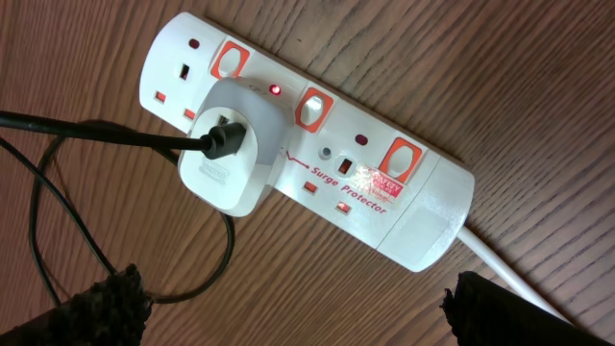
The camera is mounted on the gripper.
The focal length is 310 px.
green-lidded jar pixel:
Not found
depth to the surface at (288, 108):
0.162m
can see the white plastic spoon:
No
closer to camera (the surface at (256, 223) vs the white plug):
The white plug
